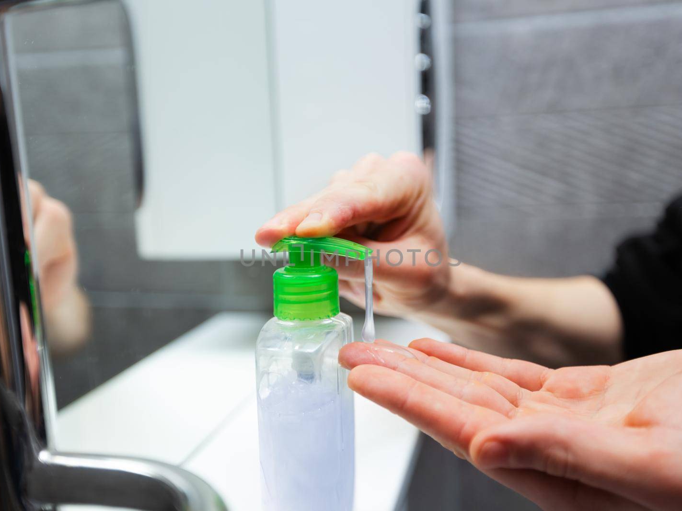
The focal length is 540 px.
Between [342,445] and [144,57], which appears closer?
[342,445]

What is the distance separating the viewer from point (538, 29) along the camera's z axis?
80 centimetres

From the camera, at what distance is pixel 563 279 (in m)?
0.81

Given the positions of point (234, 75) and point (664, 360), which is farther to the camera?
point (234, 75)

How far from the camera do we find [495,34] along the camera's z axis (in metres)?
0.81

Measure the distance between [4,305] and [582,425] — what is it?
25 cm

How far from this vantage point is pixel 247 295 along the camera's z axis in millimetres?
608

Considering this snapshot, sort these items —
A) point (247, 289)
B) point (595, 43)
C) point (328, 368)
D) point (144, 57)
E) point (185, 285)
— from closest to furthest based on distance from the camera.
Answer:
point (328, 368) < point (144, 57) < point (185, 285) < point (247, 289) < point (595, 43)

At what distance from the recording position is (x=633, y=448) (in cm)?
23

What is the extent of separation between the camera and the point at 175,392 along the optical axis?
0.43 meters

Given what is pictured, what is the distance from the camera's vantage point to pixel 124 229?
14.8 inches

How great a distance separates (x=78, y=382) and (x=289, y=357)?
5.4 inches

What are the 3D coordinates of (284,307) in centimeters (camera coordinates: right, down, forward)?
(-3, 3, 29)

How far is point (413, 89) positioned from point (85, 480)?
0.49 m

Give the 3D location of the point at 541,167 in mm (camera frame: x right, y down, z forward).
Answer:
(315, -139, 837)

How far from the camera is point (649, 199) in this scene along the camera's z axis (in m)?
0.82

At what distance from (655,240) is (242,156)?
548 mm

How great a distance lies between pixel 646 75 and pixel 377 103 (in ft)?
1.54

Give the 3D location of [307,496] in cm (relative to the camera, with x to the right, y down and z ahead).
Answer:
(-2, 14, 31)

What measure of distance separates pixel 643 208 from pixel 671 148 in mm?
96

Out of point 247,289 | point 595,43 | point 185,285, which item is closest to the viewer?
point 185,285

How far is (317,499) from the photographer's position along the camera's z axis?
0.31 m

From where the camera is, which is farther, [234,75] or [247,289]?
[247,289]
